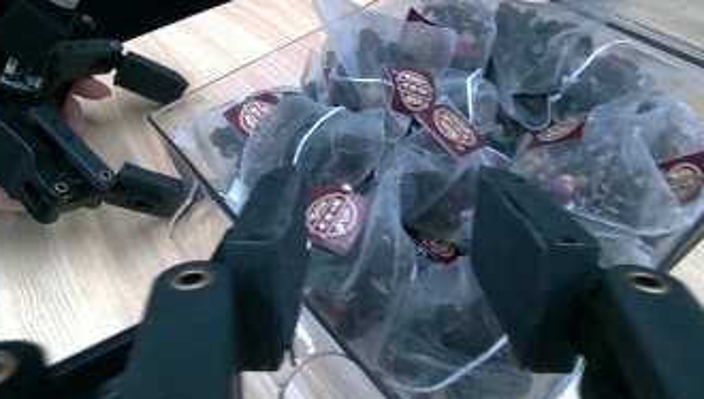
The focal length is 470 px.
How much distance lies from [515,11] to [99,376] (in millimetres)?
181

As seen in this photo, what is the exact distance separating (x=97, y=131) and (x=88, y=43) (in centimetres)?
5.8

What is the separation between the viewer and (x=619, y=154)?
0.442 ft

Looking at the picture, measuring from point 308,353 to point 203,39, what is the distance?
0.263 metres

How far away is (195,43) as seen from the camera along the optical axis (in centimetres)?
35.2

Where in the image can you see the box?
(376, 193)

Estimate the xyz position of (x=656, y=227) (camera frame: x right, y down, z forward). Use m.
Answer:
(0.088, 0.008, 0.133)

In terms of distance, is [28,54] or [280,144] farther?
[28,54]

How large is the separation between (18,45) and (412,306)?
0.633 ft

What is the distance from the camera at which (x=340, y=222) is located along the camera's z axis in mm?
132

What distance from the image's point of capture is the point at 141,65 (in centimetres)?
28.3

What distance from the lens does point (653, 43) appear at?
0.527 feet

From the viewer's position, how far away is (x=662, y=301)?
6.4 centimetres

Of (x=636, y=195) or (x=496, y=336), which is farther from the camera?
(x=636, y=195)

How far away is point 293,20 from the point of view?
36.8 cm

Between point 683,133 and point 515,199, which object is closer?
point 515,199

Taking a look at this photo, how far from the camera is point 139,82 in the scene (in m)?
0.290

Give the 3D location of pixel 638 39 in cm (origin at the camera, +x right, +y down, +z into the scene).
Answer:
(10.2, -5.7, 16.3)
